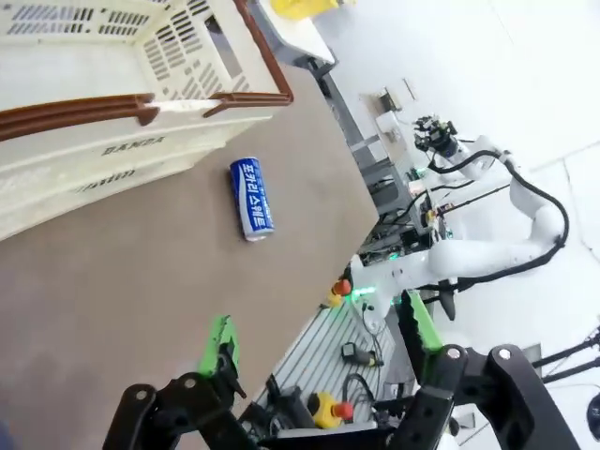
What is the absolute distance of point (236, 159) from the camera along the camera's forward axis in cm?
60.9

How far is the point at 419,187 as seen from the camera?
8.574 ft

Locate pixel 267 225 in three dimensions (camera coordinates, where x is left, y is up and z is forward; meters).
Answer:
(0.053, 0.008, 0.540)

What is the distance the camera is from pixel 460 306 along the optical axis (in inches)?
160.59

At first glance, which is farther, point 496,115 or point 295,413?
point 496,115

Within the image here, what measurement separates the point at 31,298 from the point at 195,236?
0.821 feet

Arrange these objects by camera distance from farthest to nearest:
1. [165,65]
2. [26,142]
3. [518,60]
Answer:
[518,60], [165,65], [26,142]

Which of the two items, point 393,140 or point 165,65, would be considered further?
point 393,140

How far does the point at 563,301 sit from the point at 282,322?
4.106m

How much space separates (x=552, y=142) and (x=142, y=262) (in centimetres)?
468.1

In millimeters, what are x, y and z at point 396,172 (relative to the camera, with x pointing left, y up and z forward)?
(-741, 445, 2544)

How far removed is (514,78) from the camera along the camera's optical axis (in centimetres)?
334.2

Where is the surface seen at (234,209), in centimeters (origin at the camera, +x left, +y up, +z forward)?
(11.0, 3.5, 55.9)

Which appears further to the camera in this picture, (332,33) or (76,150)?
(332,33)

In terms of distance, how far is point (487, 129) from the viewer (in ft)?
12.299

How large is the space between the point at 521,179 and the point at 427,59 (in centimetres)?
361.4

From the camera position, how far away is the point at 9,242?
24.4cm

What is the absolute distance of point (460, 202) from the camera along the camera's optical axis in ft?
11.927

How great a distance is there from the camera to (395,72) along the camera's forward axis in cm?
400.1

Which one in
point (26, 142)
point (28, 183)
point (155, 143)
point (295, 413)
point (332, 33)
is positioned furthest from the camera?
point (332, 33)

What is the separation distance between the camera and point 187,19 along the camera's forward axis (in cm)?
40.7

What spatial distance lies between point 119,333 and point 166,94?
13.86 inches

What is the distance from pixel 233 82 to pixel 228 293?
11.66 inches
